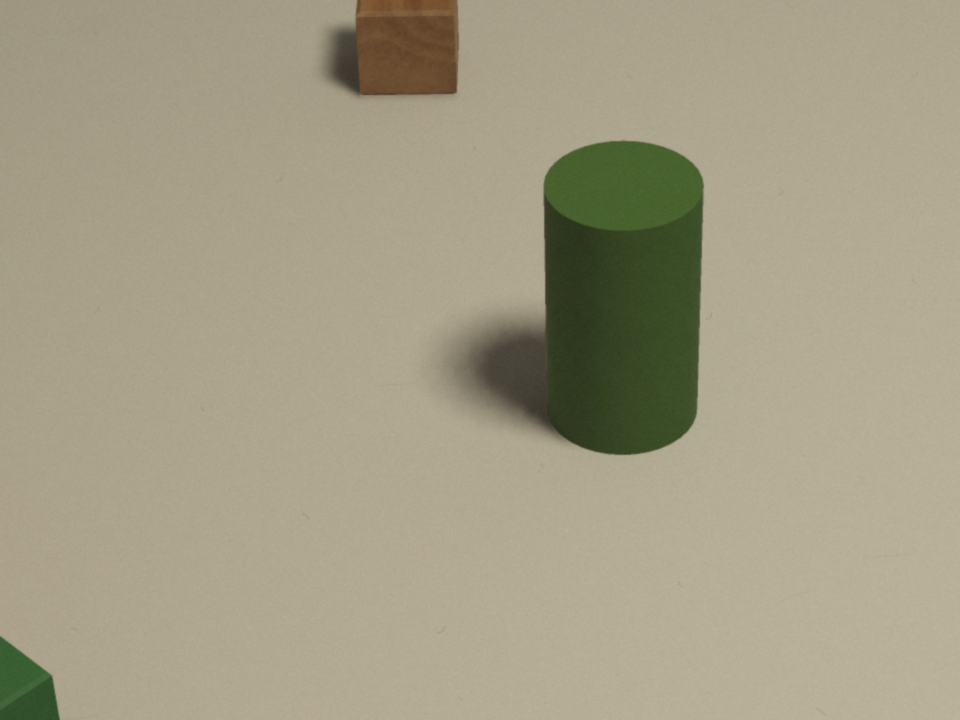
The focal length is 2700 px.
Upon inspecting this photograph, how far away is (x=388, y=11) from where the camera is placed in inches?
37.62

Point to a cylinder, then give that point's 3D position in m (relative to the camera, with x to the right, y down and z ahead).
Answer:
[622, 295], at (0.041, -0.019, 0.776)

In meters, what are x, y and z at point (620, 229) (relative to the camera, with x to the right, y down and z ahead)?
(0.040, -0.037, 0.763)

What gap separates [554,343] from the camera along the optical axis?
803 millimetres

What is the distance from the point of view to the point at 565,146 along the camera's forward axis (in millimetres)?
947

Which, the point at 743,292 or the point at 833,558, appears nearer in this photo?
the point at 833,558

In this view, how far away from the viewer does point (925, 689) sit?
73.2cm

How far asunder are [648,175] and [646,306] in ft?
0.126

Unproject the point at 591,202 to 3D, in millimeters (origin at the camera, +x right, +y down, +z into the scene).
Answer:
(32, -45, 774)

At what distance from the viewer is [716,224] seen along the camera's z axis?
0.907 m

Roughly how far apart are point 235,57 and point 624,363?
272mm

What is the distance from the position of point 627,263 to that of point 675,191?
0.027 metres

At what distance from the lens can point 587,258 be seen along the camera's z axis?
0.772 metres

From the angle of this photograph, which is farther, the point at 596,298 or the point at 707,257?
the point at 707,257

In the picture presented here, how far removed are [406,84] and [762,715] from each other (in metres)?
0.331

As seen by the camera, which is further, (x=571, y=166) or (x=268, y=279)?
(x=268, y=279)

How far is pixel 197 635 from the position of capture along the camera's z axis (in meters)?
0.756

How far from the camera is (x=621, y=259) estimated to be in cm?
76.9
